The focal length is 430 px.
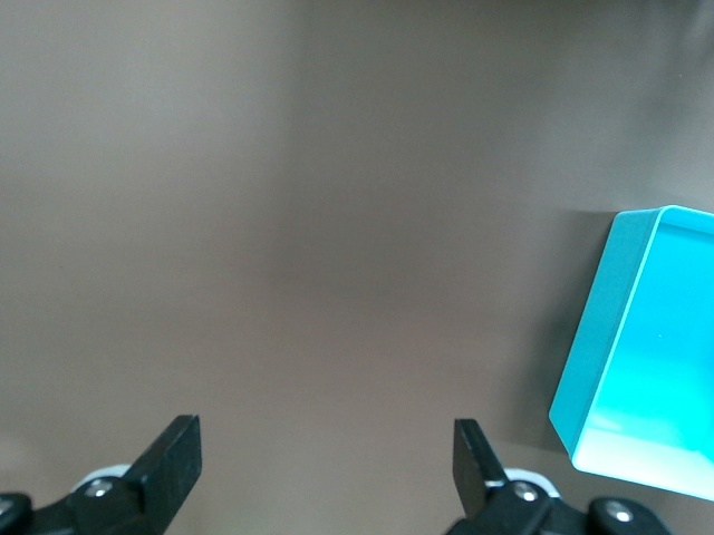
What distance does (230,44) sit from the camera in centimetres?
52.2

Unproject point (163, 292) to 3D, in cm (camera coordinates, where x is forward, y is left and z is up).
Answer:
(58.4, 26.7, -3.2)

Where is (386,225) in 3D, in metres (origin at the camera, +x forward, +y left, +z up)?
(0.557, -0.034, 0.056)

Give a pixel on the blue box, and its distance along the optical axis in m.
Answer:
(597, 357), 0.503 m

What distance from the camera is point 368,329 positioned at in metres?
0.584

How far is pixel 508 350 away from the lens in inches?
22.99

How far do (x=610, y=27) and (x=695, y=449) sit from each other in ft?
1.904

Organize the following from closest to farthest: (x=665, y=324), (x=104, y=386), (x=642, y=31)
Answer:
1. (x=642, y=31)
2. (x=665, y=324)
3. (x=104, y=386)

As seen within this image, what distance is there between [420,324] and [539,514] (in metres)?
0.486

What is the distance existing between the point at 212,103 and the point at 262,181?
0.371 feet

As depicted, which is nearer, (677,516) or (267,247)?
(267,247)

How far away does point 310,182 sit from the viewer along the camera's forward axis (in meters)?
0.550

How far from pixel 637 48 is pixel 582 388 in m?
0.412

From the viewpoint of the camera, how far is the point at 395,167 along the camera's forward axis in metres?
0.543

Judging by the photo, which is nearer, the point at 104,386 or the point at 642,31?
the point at 642,31

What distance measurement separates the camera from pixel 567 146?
0.532m

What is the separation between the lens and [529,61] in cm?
51.5

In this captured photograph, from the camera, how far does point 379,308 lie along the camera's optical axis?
578 millimetres
